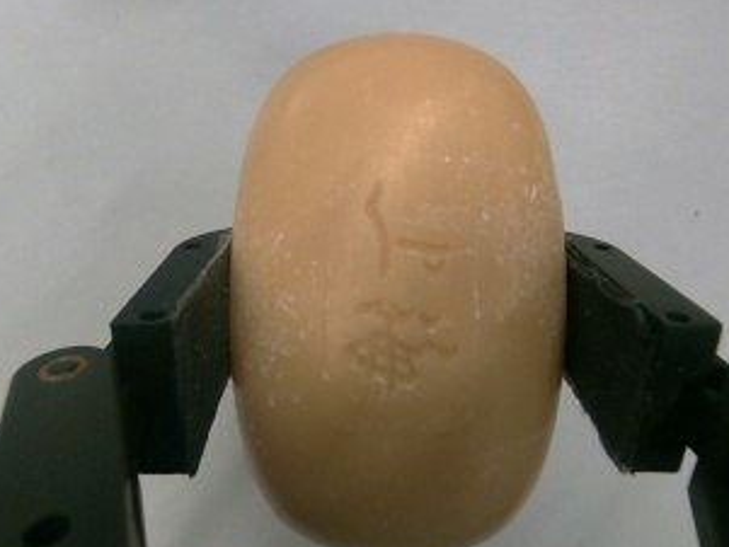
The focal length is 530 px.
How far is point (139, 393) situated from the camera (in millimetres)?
72

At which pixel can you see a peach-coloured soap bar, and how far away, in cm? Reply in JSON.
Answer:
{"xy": [395, 291], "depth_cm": 7.4}

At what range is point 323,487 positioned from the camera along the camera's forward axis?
8.0 cm

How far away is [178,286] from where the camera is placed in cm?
7.8

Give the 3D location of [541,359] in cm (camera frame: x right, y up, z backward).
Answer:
(2.8, -1.3, -8.2)

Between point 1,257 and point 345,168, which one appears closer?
point 345,168

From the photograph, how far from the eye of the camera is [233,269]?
86mm

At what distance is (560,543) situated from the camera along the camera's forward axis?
15.2 cm

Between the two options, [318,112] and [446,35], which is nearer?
[318,112]

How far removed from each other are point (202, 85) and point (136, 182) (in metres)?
0.036

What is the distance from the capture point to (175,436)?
0.074 metres

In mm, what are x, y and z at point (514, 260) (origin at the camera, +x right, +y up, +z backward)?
(22, 2, -77)

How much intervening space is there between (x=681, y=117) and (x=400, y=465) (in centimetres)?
15.4

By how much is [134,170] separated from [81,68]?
1.46 inches

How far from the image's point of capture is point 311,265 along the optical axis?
75 millimetres

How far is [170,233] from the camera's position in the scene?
0.520 ft

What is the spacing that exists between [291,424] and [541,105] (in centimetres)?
13.5

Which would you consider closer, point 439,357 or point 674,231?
point 439,357
